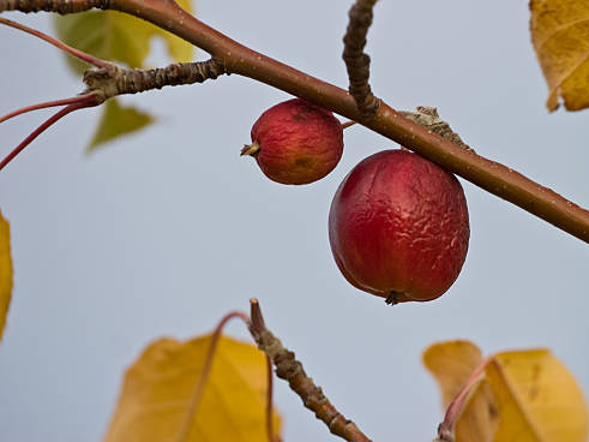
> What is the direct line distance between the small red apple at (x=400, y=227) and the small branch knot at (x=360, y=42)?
Best guess: 0.045 meters.
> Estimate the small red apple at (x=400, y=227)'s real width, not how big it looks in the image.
Somewhere near 0.026 meters.
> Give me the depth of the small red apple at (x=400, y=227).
About 0.257 meters from the camera.
